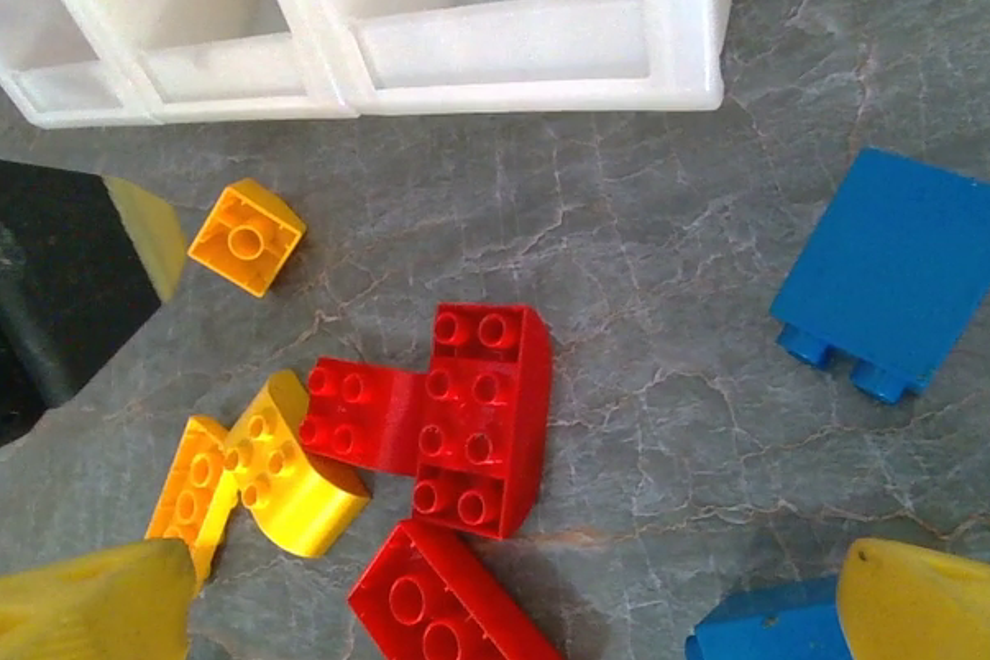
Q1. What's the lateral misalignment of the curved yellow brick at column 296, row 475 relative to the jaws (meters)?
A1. 0.07 m to the left

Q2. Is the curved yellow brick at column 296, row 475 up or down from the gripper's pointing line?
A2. down

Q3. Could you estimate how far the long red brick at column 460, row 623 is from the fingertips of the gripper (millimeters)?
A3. 91 mm

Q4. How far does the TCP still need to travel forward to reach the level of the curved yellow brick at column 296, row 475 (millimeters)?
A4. 101 mm

